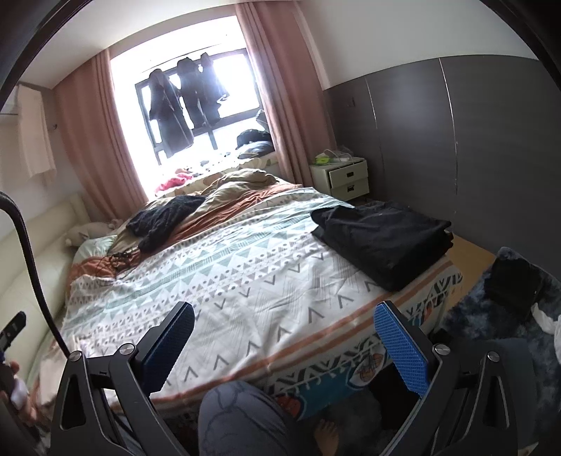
Relative to the camera, is the white bedside cabinet @ 345,177 nearer than the white triangle-patterned bedspread @ 228,277?
=> No
For this image, determine the depth of point 207,118. [metres] A rough figure will do. Answer in a sentence.
=> From the look of it, point 207,118 is 2.0 meters from the camera.
Please determine how far apart the white bedside cabinet @ 345,177 and the white triangle-patterned bedspread @ 228,277 are. [metres] A rough figure will do. Answer in a sentence.
=> Between the white bedside cabinet @ 345,177 and the white triangle-patterned bedspread @ 228,277, the distance is 1.4 meters.
Camera distance of point 212,154 (metres)? A rough figure will do. Answer in a sentence.
=> The camera is separated from point 212,154 by 2.4 meters.
Which is nearer to us in this shot, point 328,321 or point 221,89? Answer in a sentence.
=> Measured from the camera, the closer of point 328,321 and point 221,89 is point 328,321.
What's the distance from my viewpoint to point 337,109 (metres)? A rough figure will do. Answer in a sentence.
=> The estimated depth of point 337,109 from the camera is 1.8 meters.
Tell me how much more distant point 378,86 is than point 190,388. [metres] A rough figure will do. Answer in a sentence.
=> The camera's distance to point 378,86 is greater than its distance to point 190,388 by 0.8 meters.
